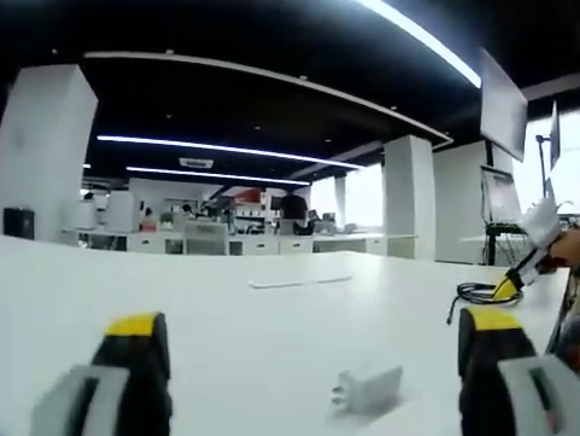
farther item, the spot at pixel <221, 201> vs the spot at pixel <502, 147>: spot at pixel <221, 201>
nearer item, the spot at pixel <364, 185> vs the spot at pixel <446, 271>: spot at pixel <446, 271>
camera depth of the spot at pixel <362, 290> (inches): 22.9
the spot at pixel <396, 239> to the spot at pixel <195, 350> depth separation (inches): 160.7
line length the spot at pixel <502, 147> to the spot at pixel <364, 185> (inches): 216.6
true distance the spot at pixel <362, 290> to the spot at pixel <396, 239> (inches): 164.0
